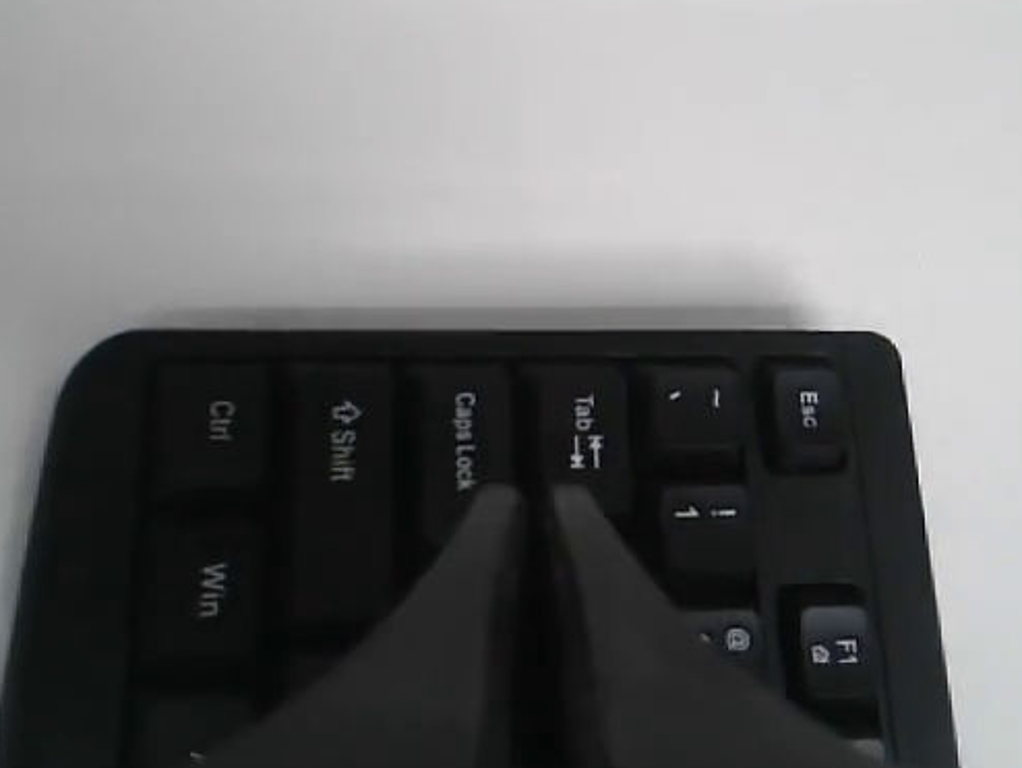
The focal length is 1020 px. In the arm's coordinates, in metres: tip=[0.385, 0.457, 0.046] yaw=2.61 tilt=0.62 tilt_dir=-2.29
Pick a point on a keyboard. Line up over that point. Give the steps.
Keyboard: at (253, 487)
Where the gripper would land: (477, 606)
Gap right in the picture ~ -0.037 m
Gap up in the picture ~ 0.017 m
Picture right, in the arm's axes = (cos(yaw), sin(yaw)) = (cos(2.61), sin(2.61)) = (-0.862, 0.507)
Picture up, in the arm's axes = (-sin(yaw), cos(yaw)) = (-0.507, -0.862)
Move = gap right * picture right + gap up * picture up = -0.037 * (-0.862, 0.507) + 0.017 * (-0.507, -0.862) = (0.023, -0.033) m
New position = tip + move = (0.385, 0.457) + (0.023, -0.033) = (0.408, 0.424) m
Distance to move = sqrt(0.023**2 + (-0.033)**2) = 0.040 m
Lined up to begin with (within 0.02 m)? 0.040 >= 0.02, so no
